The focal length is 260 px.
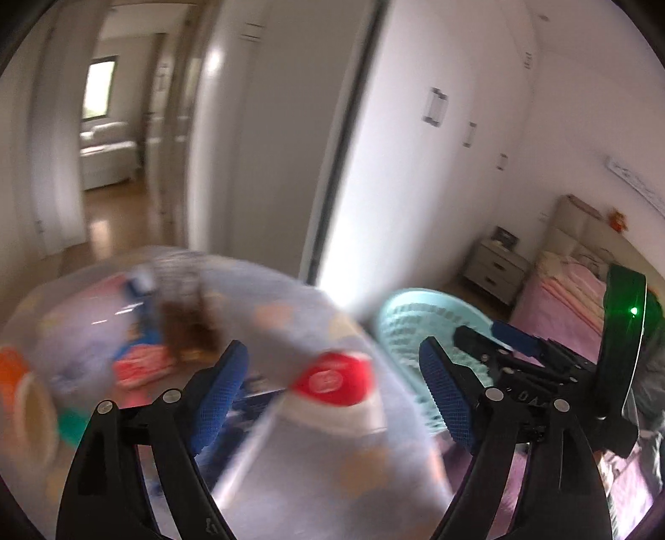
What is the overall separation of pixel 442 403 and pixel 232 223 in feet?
3.687

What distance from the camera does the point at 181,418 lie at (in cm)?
6.0

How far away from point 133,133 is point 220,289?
476.6 centimetres

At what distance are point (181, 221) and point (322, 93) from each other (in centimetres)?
83.7

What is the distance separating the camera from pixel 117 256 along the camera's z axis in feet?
1.010

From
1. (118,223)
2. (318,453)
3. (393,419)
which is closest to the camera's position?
(318,453)

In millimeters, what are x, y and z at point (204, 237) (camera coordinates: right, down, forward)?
(-559, -146, 1035)

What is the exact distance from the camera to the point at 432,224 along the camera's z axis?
1.146m

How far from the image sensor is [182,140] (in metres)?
0.818

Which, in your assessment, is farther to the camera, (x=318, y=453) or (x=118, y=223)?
(x=118, y=223)

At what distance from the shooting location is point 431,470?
18.8cm

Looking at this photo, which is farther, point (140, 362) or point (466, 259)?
point (466, 259)

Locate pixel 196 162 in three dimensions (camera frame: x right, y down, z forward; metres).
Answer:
(-0.515, -0.409, 0.833)

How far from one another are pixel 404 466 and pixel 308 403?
11.4 cm

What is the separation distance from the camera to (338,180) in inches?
23.06

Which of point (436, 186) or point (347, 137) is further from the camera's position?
point (436, 186)

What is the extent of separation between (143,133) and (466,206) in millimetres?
4593

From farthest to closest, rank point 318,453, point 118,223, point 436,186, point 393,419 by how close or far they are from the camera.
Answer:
point 118,223, point 436,186, point 393,419, point 318,453

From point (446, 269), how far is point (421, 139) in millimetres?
1228

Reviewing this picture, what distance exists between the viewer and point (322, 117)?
549 millimetres

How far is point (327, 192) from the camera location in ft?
2.025

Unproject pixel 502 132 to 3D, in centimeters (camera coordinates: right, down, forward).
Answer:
(107.0, -87.7, 122.1)

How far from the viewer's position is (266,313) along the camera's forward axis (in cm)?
32.0
